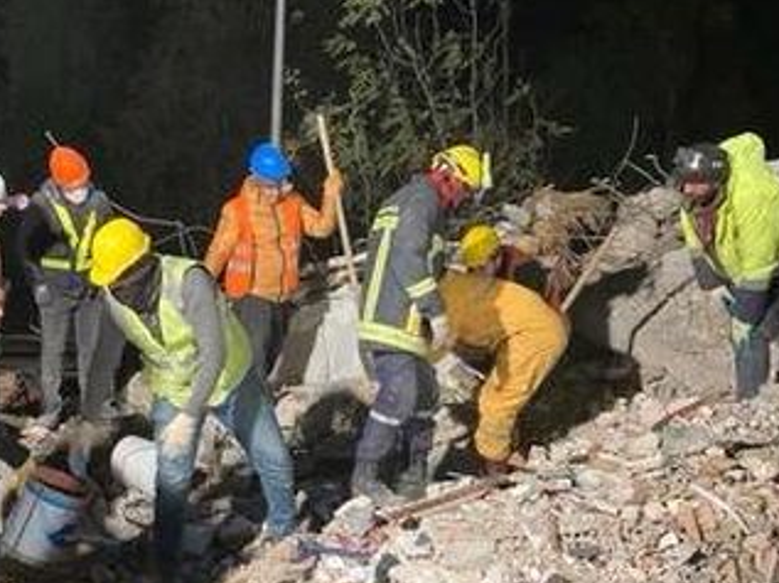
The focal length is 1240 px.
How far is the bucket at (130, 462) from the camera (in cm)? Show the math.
Endpoints: (133, 434), (133, 493)
True size ≈ 33.2 cm
Size in pixels = 493 - 434 = 59 px
Depth = focal length × true size / size in pixels = 1240 × 33.2 / 59 = 697.8 cm
